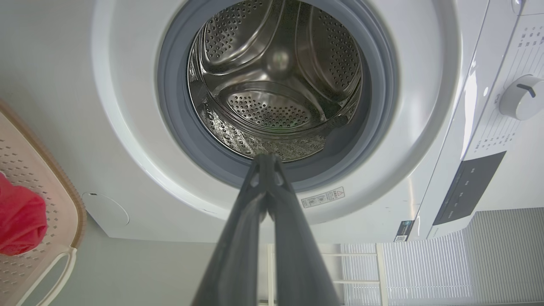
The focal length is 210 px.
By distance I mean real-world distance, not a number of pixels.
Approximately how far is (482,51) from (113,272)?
876 millimetres

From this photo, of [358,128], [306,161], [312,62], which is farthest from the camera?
[312,62]

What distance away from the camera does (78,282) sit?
0.460 meters

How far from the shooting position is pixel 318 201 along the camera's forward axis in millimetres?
406

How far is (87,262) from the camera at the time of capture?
19.11 inches

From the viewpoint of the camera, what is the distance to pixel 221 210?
432mm

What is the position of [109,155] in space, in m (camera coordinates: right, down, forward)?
(-0.285, 0.014, 0.365)

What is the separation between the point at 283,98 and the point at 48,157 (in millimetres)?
574

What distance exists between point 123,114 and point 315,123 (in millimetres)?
573

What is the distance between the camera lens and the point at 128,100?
0.326 m

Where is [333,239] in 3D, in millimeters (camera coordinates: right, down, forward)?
(130, 191, 433)

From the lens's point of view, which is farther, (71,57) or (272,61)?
(272,61)

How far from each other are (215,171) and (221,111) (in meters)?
0.379

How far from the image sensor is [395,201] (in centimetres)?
36.4

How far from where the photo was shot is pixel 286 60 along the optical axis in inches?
24.65

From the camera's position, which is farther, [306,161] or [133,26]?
[306,161]

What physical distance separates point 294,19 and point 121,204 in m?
0.610

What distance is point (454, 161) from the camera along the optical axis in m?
0.316

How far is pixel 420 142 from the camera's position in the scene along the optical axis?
1.018 ft

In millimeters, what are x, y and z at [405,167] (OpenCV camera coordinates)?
(216, 33, 334)

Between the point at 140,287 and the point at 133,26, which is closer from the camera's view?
the point at 133,26

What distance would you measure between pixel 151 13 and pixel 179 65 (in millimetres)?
67

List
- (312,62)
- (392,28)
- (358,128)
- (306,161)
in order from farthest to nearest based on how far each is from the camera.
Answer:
(312,62) → (306,161) → (358,128) → (392,28)
